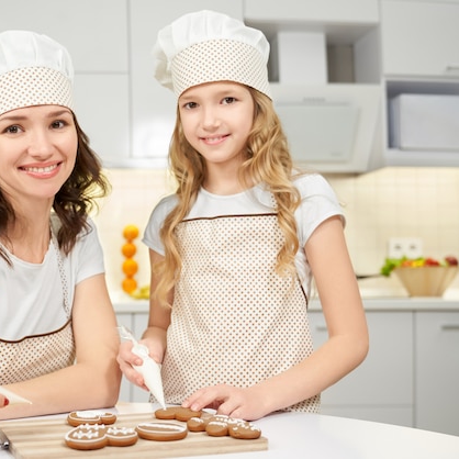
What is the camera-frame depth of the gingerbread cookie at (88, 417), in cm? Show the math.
Opposite edges: (66, 419), (117, 417)
Physical size parallel to the image plane ≈ 7.1 cm
Apparent size = sqrt((117 - 66)^2 + (419 - 417)^2) = 51 px
Focal length ≈ 690 px
Distance from the camera = focal length * physical size / apparent size = 690 * 7.1 / 51 = 96.1 cm
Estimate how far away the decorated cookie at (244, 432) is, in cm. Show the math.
Opposite edges: (228, 431), (261, 431)
Physical size parallel to the image plane ≈ 4.3 cm
Apparent size = 261 - 228 = 33 px
Distance from the camera = focal length * physical size / apparent size = 690 * 4.3 / 33 = 89.9 cm
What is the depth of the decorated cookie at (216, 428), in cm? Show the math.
Opposite edges: (204, 429), (228, 429)
Physical size parallel to the image plane ≈ 3.1 cm
Apparent size = 228 - 204 = 24 px
Distance from the camera = focal length * physical size / apparent size = 690 * 3.1 / 24 = 89.1 cm
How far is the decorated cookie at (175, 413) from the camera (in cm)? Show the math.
Opposite edges: (154, 411), (201, 415)
Physical size parallel to the image plane ≈ 6.8 cm
Apparent size = sqrt((201 - 154)^2 + (415 - 411)^2) = 47 px
Distance from the camera = focal length * physical size / apparent size = 690 * 6.8 / 47 = 99.8 cm
